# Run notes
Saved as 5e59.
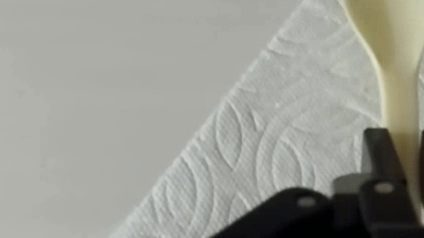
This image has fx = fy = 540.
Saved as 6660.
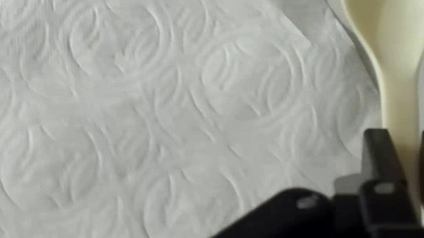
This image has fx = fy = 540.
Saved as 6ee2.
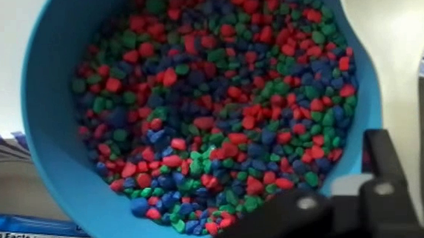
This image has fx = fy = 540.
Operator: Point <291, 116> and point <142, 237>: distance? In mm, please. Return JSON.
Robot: {"result_mm": 100}
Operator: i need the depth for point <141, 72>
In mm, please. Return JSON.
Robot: {"result_mm": 302}
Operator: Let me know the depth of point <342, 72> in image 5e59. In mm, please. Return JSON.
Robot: {"result_mm": 205}
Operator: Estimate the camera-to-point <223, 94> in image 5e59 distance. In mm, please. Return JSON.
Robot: {"result_mm": 209}
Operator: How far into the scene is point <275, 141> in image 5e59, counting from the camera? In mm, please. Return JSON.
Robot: {"result_mm": 200}
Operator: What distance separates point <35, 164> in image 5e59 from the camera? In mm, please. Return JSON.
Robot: {"result_mm": 209}
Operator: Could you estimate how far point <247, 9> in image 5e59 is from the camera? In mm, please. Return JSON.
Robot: {"result_mm": 219}
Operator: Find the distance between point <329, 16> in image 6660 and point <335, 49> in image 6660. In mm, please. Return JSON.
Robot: {"result_mm": 21}
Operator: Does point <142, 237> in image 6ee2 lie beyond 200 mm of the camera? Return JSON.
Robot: {"result": true}
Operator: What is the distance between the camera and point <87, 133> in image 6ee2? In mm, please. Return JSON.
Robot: {"result_mm": 300}
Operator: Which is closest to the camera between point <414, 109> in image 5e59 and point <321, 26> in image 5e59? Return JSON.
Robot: {"result": "point <414, 109> in image 5e59"}
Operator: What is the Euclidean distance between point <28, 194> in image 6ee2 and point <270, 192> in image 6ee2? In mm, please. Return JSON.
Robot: {"result_mm": 149}
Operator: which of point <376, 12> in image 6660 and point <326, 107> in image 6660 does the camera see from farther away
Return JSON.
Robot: {"result": "point <326, 107> in image 6660"}
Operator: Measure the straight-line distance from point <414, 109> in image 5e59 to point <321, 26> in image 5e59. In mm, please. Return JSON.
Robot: {"result_mm": 57}
